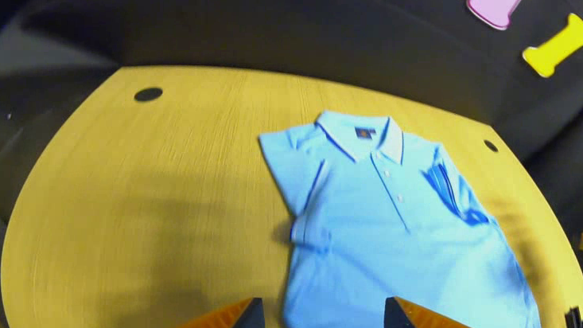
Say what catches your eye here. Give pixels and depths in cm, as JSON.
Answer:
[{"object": "light blue shirt", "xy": [392, 247], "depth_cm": 25.9}, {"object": "wooden table", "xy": [137, 216], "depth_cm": 23.9}]

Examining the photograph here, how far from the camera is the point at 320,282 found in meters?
0.216

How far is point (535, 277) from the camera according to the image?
241 millimetres

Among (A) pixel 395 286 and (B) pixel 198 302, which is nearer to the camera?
(B) pixel 198 302

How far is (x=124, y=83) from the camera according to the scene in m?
0.414

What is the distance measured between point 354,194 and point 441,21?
15.84 inches

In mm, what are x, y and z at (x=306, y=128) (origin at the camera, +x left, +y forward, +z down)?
(-23, 404, -65)

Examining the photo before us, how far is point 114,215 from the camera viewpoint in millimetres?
232

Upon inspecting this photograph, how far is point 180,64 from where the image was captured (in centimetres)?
46.3

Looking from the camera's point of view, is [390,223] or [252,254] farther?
[390,223]

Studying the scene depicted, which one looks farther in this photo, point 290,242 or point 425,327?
point 290,242

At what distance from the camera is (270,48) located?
1.435 ft

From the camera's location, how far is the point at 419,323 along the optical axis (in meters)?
0.087

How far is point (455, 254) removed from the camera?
0.261 meters

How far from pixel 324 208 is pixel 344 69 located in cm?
35.7

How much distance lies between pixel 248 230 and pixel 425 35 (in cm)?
48.4

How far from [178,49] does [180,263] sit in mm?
435

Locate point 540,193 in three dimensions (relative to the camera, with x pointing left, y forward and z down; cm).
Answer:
(-68.6, 44.8, 7.2)
